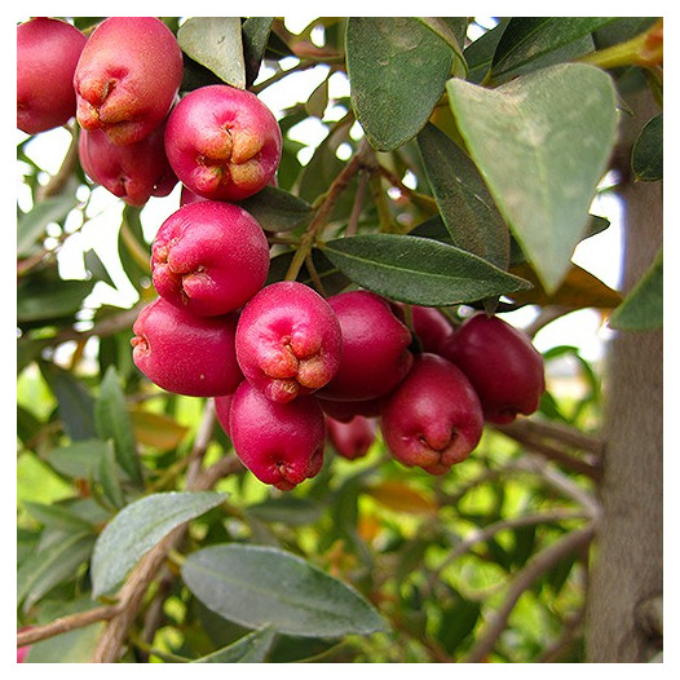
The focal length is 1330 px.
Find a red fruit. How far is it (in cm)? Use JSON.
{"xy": [128, 78], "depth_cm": 24.3}
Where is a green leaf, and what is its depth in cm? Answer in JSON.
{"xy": [541, 154], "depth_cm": 20.6}
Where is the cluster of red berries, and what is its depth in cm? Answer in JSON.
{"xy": [226, 261], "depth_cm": 24.0}
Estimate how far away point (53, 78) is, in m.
0.260
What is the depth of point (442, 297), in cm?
24.4
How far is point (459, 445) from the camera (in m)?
0.266
